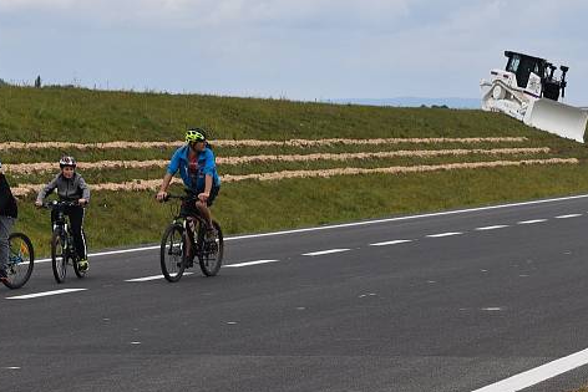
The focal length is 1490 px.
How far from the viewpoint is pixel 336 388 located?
9.91 meters

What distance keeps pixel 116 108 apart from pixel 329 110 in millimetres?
15381

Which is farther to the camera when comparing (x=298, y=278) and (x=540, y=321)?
(x=298, y=278)

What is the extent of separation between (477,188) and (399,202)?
5750 mm

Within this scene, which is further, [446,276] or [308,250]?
[308,250]

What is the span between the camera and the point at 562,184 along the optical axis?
51691 mm

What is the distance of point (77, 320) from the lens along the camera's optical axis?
1397 centimetres

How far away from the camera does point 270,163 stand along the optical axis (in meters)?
42.4

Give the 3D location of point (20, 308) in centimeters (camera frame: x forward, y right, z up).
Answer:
(1520, -278, -114)

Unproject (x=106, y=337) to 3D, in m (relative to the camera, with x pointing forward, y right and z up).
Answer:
(12.64, -1.58, -1.20)

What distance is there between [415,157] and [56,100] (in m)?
13.0

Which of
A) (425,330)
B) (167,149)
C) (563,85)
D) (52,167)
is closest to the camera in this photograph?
(425,330)

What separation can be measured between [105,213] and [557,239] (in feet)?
32.5

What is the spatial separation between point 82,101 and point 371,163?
929 cm

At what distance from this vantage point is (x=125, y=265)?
67.6ft

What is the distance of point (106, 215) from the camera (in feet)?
99.4

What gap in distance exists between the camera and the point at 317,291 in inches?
652

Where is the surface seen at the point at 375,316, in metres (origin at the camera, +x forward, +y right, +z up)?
(14.16, 0.77, -1.14)

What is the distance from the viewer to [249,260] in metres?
21.3

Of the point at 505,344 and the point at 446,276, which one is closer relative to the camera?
the point at 505,344

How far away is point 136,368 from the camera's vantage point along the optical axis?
10.8 m

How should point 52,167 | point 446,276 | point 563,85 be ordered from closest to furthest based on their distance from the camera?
1. point 446,276
2. point 52,167
3. point 563,85

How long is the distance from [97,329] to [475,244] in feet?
38.9
